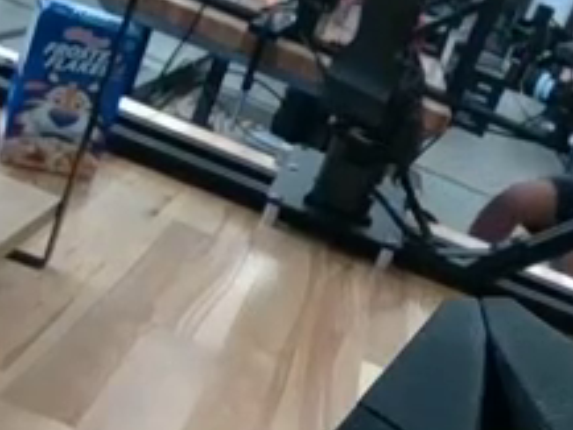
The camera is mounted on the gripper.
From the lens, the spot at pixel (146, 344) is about 20.0 inches away.
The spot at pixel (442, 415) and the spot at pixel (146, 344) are 17.7 inches apart.
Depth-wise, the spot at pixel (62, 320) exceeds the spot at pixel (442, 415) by 16.8 inches.
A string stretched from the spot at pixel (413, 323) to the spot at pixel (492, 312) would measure 22.9 inches.
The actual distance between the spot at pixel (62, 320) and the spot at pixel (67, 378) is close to 2.2 inches.
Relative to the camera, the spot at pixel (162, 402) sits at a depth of 18.1 inches.
